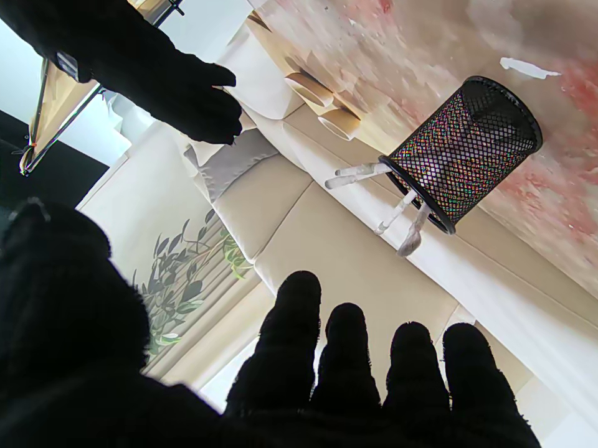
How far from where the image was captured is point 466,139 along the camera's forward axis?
24.7 centimetres

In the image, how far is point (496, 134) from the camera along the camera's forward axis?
0.243m

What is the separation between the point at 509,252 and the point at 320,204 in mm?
354

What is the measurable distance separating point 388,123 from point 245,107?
494mm

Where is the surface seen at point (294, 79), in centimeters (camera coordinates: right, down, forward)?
(-1.0, -36.2, 86.5)

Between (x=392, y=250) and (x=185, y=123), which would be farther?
(x=392, y=250)

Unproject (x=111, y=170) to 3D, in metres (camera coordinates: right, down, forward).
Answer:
(-0.585, -0.169, 1.128)

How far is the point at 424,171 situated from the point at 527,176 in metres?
0.139

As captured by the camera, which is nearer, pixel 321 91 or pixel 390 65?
pixel 390 65

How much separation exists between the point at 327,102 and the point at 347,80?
24.7 centimetres

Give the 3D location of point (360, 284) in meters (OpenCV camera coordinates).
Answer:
(0.107, 0.103, 0.573)

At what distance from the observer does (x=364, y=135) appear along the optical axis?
2.354 feet

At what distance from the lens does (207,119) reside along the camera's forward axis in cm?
28.6

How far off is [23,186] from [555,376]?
4191 millimetres

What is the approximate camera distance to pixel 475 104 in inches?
9.80

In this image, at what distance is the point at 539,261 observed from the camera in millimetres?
456

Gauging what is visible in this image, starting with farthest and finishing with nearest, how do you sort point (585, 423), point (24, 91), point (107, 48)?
point (24, 91) > point (585, 423) > point (107, 48)

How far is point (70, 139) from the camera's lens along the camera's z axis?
353.2cm

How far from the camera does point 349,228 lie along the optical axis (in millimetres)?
637

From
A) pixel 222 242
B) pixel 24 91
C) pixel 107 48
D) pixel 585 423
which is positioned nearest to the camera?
pixel 107 48

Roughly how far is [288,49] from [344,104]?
19.8cm

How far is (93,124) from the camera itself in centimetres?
342.0

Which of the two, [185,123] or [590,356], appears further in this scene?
[590,356]
